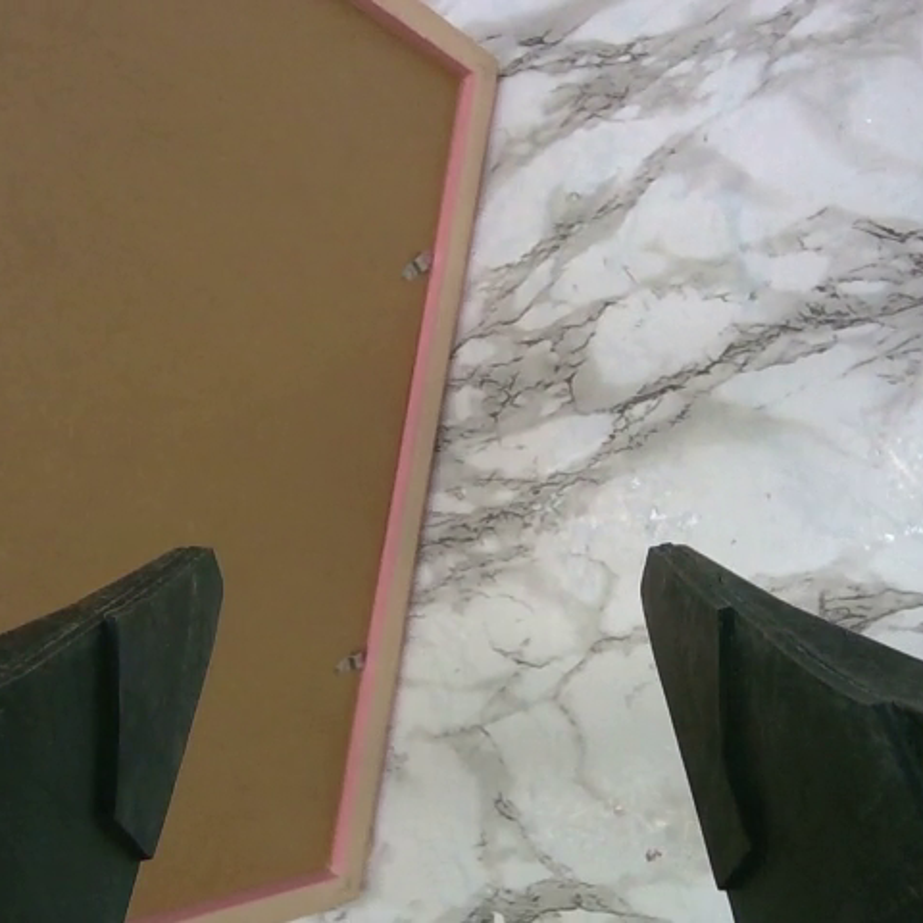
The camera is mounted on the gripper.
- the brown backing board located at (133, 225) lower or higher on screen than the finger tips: Higher.
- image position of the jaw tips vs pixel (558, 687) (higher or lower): Higher.
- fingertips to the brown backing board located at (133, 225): 0.197 metres.
